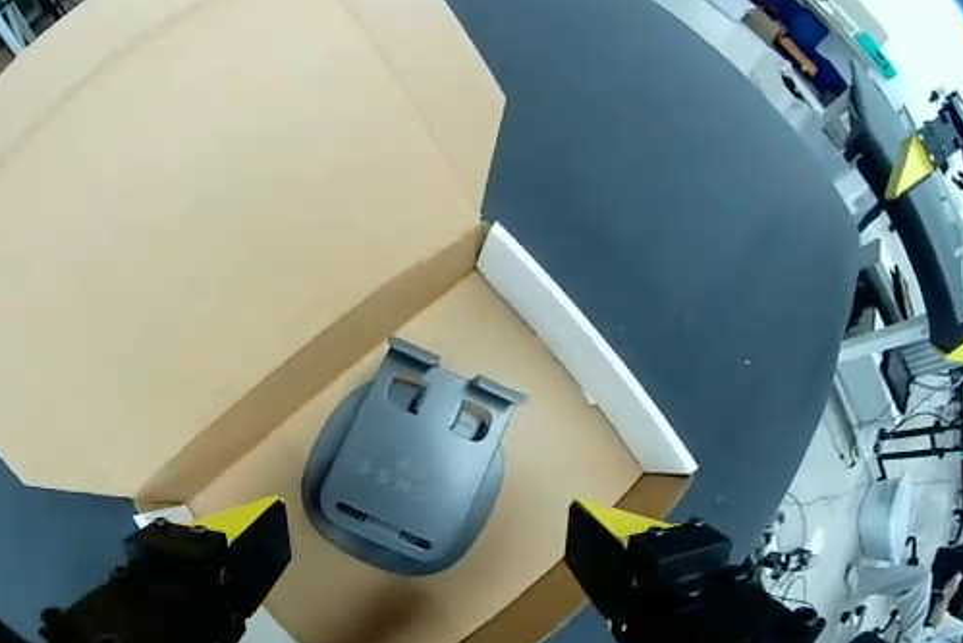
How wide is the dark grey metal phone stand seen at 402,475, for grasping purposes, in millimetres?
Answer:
80mm
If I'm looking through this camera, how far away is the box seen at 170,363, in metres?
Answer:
0.12m
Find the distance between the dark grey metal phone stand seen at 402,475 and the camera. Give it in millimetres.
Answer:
154mm
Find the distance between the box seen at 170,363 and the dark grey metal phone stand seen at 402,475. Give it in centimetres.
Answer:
10cm
